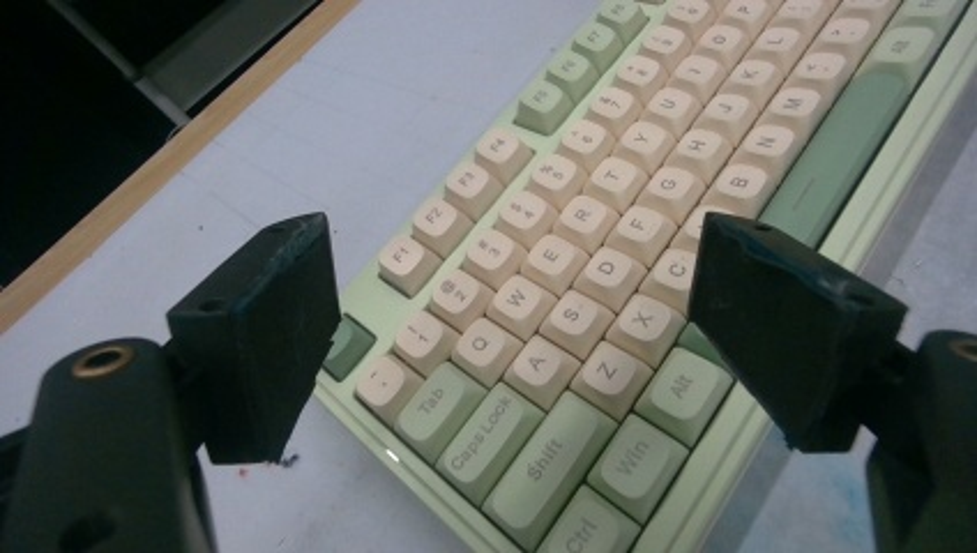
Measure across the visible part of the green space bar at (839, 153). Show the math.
True size ~ 1.8 cm
Edges: (814, 137), (864, 170)
Apparent size = sqrt((864 - 814)**2 + (170 - 137)**2) = 60 px
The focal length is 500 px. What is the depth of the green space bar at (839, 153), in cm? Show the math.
Distance from the camera = focal length * true size / apparent size = 500 * 1.8 / 60 = 15.0 cm
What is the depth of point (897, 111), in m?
0.161
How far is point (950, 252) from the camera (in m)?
0.155
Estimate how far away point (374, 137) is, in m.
0.292
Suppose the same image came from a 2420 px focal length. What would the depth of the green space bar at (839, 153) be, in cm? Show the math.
Distance from the camera = focal length * true size / apparent size = 2420 * 1.8 / 60 = 72.6 cm
